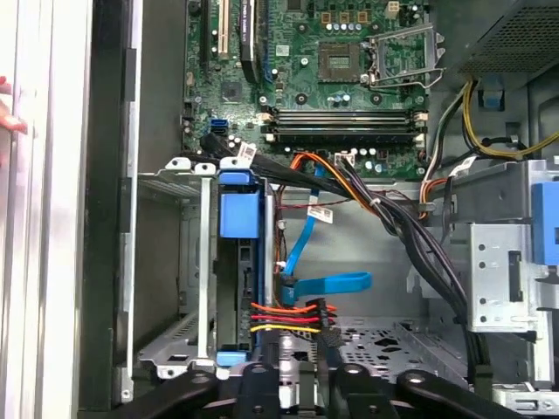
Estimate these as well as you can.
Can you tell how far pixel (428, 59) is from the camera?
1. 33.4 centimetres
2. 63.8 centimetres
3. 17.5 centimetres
1

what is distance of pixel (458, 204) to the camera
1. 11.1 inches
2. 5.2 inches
1

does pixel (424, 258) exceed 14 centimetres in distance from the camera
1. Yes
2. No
1

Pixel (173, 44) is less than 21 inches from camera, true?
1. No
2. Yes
2

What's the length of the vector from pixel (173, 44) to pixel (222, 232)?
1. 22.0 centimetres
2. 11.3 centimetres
1

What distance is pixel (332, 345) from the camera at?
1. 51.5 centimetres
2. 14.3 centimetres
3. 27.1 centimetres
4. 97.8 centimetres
2

